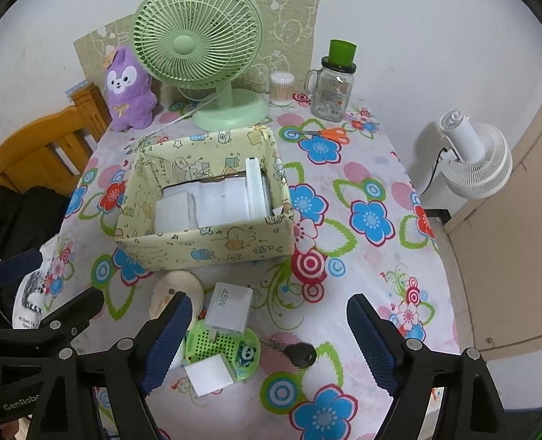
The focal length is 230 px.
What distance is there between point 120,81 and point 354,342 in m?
0.654

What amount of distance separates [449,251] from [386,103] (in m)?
1.073

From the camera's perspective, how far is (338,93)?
404 millimetres

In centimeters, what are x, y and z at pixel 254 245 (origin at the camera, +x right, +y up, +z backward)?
(-1.8, -2.8, -24.9)

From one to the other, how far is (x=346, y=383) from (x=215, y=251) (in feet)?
0.752

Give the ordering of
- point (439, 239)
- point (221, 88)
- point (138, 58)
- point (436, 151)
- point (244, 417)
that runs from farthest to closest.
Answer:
point (439, 239) → point (436, 151) → point (221, 88) → point (138, 58) → point (244, 417)

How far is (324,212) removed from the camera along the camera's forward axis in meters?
0.345

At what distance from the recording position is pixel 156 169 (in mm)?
315

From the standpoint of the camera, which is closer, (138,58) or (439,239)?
(138,58)

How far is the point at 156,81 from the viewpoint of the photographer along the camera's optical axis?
1.517ft

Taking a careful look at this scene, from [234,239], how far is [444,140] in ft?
2.972

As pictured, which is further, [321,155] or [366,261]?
[321,155]

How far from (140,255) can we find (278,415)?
252 millimetres

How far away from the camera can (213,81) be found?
0.335 meters

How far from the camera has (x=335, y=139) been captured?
1.432 feet

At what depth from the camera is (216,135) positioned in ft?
0.958

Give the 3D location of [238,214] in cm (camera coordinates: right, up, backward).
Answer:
(-4.7, 0.9, -33.3)

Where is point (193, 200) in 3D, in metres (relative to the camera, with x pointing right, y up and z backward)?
(-0.113, 0.029, -0.321)

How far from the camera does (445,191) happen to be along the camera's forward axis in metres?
0.986

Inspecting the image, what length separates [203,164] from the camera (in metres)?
0.325

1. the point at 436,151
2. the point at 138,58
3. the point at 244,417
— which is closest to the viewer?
the point at 244,417

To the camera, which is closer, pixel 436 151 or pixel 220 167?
pixel 220 167

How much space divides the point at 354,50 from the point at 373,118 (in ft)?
0.676
